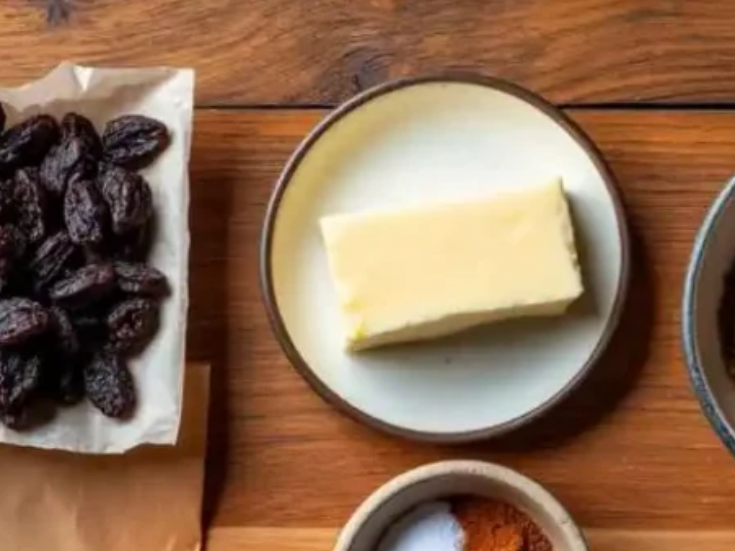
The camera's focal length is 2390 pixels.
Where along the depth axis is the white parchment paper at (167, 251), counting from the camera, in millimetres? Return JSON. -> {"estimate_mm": 811}
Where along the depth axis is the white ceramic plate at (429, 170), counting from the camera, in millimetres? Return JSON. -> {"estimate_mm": 815}
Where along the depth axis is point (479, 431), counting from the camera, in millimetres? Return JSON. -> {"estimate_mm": 808}
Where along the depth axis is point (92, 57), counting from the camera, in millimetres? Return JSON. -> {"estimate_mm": 823}
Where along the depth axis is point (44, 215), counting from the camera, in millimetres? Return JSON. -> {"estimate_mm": 802}
